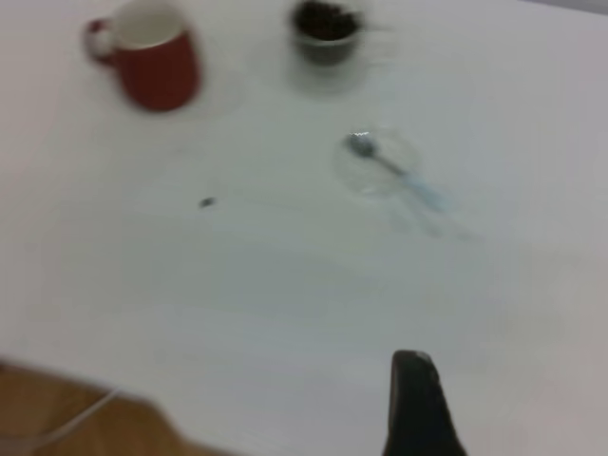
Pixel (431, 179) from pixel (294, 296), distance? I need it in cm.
18.7
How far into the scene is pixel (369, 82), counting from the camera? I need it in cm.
64.4
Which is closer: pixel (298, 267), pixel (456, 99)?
pixel (298, 267)
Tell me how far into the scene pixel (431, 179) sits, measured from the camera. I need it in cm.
57.8
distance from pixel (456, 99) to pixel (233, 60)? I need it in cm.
25.3
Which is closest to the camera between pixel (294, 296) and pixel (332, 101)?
pixel (294, 296)
